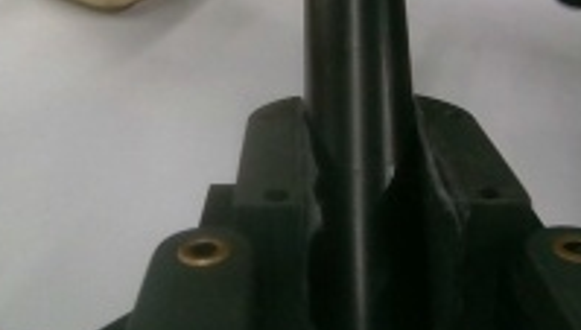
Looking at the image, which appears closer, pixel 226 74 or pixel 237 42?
pixel 226 74

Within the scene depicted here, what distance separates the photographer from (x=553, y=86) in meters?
0.353

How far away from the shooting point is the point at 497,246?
7.2cm

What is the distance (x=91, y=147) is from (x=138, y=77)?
0.176 feet

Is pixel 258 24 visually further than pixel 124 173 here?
Yes

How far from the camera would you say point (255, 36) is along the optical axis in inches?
13.49

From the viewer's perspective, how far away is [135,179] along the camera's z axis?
0.251 m

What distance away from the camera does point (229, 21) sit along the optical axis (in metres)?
0.351

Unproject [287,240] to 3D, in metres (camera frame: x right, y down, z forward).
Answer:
(0.000, 0.009, 0.074)

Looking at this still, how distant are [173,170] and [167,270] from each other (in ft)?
0.634

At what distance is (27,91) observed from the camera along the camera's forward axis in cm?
27.9

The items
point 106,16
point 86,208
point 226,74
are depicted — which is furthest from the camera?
point 106,16

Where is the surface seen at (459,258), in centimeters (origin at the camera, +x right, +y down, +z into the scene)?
(1.9, 1.0, 7.2)

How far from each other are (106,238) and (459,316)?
0.579ft

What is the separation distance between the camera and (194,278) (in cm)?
6.6

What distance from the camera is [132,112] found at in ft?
0.919

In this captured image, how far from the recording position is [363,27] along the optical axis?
0.281 feet

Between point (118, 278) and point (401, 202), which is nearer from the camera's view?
point (401, 202)

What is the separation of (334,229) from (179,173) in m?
0.184

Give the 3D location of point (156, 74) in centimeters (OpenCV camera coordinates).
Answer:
(-6.5, -4.4, 30.4)

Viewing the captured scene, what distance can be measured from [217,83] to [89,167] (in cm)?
8.1

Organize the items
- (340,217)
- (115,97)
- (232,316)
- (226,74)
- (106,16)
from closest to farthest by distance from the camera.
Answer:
(232,316) → (340,217) → (115,97) → (226,74) → (106,16)

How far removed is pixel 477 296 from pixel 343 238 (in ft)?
0.057
